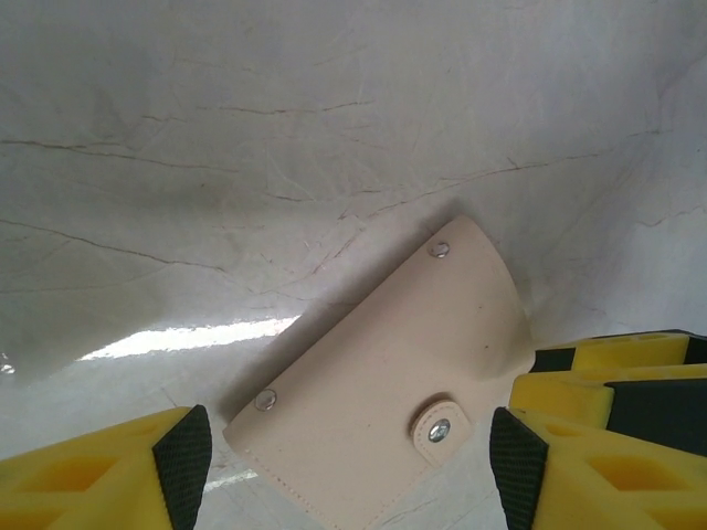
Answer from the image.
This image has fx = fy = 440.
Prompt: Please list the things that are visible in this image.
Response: Beige leather-like case, marbled surface, yellow and black gripper fingers

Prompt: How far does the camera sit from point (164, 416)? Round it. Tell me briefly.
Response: Close to 3 inches.

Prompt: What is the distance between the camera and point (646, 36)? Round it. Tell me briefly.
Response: About 7 inches from the camera.

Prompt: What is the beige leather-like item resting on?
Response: The beige item is resting on a grey, marble-patterned surface.

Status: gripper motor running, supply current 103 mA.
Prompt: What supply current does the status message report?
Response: The status message reports a supply current of 103 mA.

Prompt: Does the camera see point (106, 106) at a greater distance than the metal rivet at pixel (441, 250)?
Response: No

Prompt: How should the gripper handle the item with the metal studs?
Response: Grip it gently to avoid creasing it

